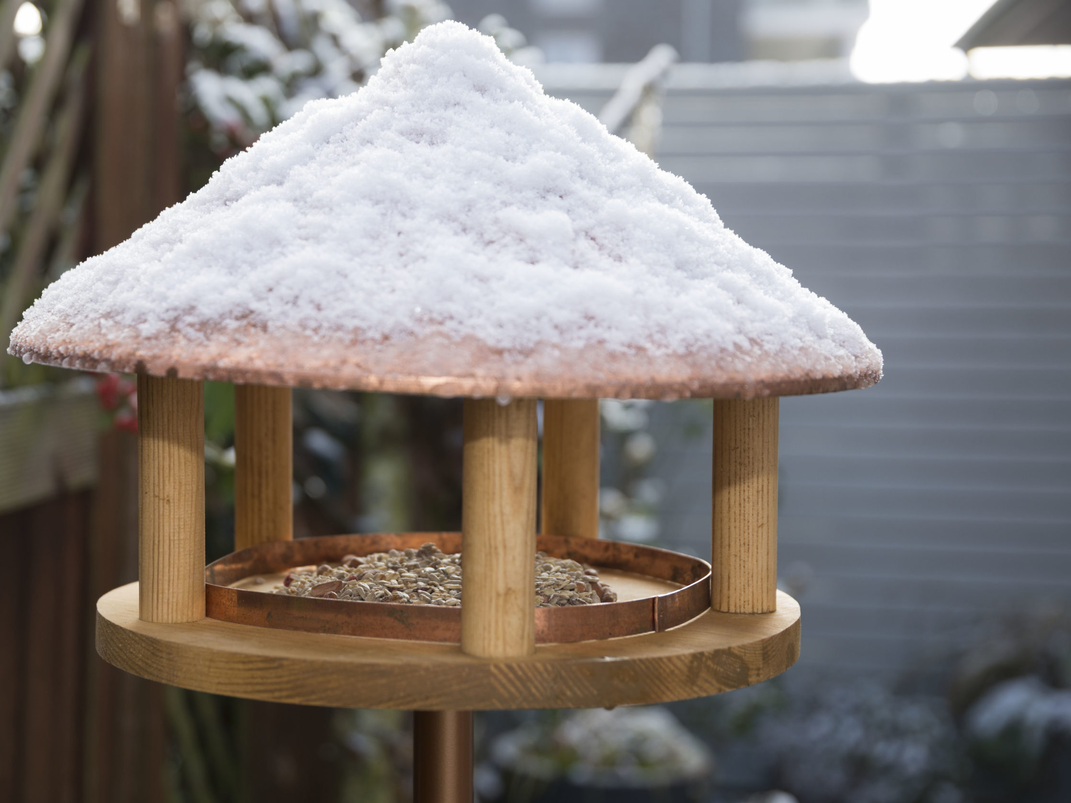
Let's figure out how wide the wooden post at (499, 529) is. [mm]
33 millimeters

What's the overall length of the wooden platform, in mm?
334 millimeters

how far apart the conical roof at (449, 260) and the copper feeding tray at (436, 621)
[mm]
188 millimeters

From end to end, how long is the copper feeding tray, in mm?
265 millimeters

